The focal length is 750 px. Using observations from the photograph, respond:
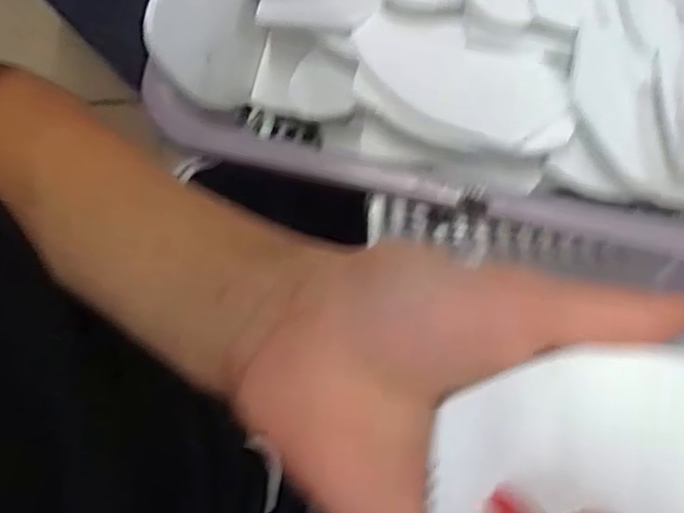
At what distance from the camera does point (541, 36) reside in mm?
351

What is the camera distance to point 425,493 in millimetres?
215

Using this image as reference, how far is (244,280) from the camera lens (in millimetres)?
243

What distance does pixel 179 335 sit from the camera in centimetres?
25.1

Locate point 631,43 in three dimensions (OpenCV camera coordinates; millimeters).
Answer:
(150, -109, 361)

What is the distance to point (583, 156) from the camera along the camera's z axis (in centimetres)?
35.3

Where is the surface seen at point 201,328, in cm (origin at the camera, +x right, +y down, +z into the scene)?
(-4.2, 2.1, 24.6)

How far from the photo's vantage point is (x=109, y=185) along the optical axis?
0.974ft

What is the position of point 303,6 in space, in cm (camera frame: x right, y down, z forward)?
(-2.0, -13.0, 37.8)

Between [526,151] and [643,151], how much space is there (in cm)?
8.0

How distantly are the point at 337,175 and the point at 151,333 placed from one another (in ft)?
0.387

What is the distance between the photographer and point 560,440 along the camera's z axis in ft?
0.715

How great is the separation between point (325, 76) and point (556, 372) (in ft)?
0.744

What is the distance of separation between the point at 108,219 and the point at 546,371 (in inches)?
6.57

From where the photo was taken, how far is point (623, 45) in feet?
1.184

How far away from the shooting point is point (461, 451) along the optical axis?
216 millimetres
